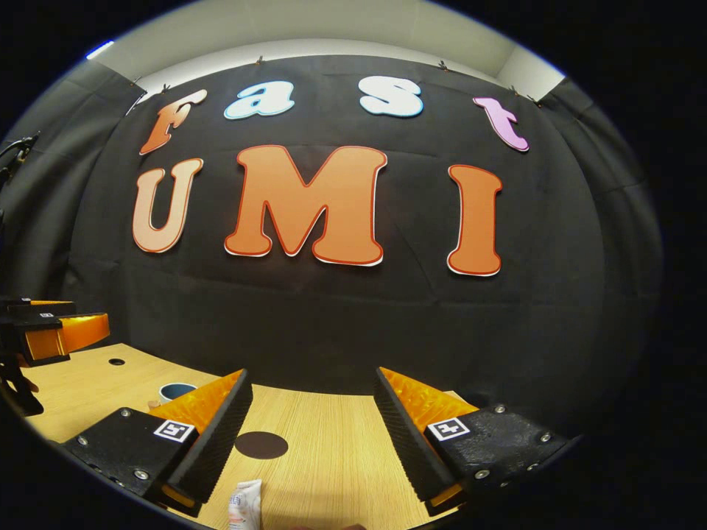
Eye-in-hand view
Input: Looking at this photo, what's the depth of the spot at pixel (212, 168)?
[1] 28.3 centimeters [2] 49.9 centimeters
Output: 2
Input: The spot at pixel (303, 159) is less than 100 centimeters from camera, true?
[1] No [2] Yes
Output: 2
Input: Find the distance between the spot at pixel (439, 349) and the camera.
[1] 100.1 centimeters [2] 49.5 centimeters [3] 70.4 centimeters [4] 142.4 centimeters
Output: 2
